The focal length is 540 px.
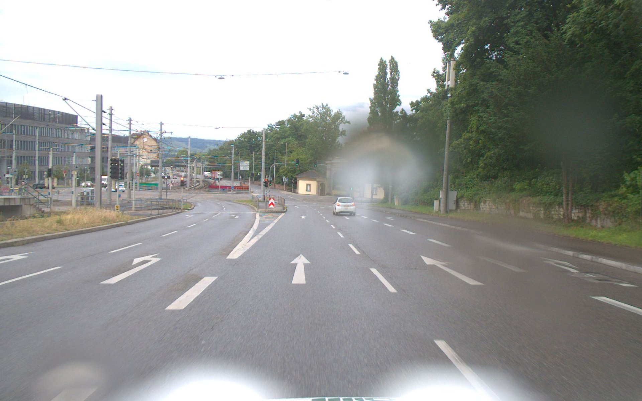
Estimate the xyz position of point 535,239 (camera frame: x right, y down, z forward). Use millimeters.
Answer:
(6962, 1342, 17997)

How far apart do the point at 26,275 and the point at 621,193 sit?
2016cm

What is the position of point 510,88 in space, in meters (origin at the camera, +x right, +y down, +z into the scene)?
(8.21, -4.63, 24.03)

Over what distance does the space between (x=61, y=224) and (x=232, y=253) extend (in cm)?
1103

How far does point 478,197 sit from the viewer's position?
127 ft

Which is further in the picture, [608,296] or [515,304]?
[608,296]

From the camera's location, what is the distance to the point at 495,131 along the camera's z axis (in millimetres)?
24463

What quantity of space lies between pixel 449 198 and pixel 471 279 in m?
34.4

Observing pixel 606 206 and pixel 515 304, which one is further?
pixel 606 206

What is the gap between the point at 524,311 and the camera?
7082 millimetres

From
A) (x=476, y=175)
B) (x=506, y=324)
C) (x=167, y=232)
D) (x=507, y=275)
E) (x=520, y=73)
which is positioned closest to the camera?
(x=506, y=324)

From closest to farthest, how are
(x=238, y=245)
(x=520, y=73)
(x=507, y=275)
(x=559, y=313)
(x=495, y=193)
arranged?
(x=559, y=313) < (x=507, y=275) < (x=238, y=245) < (x=520, y=73) < (x=495, y=193)

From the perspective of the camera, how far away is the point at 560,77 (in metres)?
22.2

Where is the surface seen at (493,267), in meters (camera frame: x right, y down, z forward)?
(3.64, 1.45, 11.75)

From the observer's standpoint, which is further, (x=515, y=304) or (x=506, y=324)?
(x=515, y=304)

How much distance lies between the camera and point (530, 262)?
12.4 m

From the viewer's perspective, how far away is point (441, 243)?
17130mm

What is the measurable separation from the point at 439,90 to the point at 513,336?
4780 centimetres

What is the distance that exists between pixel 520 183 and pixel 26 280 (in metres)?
27.8

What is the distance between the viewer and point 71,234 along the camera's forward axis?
19.8m

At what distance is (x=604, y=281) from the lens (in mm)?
9772

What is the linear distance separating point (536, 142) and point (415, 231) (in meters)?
6.01

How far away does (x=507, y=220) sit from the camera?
28.1 m
